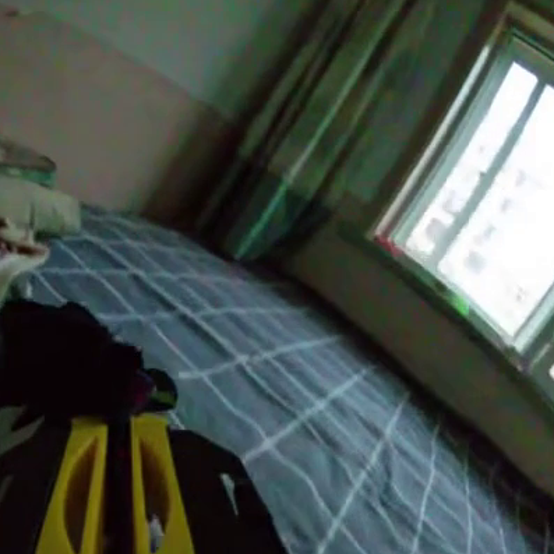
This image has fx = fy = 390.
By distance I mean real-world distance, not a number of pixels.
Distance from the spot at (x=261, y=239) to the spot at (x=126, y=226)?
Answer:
Close to 0.64 m.
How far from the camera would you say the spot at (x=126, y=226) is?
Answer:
1.33 m, roughly.
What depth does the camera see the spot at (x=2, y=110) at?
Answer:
Approximately 1.02 m.
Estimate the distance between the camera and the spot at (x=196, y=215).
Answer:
Roughly 1.83 m from the viewpoint.
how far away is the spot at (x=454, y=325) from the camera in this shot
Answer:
Somewhere near 1.67 m.
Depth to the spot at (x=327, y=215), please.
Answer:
Approximately 1.89 m.
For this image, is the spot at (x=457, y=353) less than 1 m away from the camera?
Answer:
no
